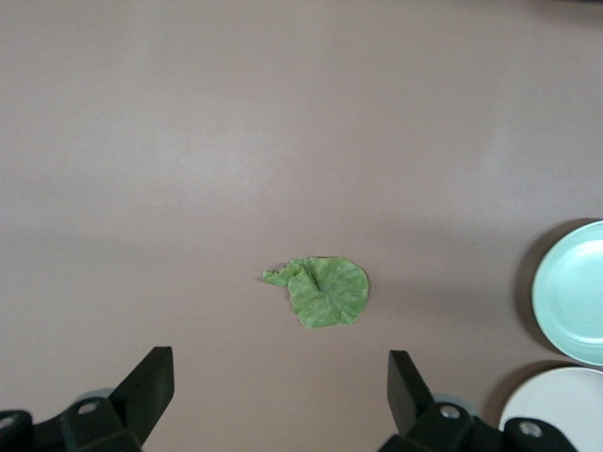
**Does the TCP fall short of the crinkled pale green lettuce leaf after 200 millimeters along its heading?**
yep

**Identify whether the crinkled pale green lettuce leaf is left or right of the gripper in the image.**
right

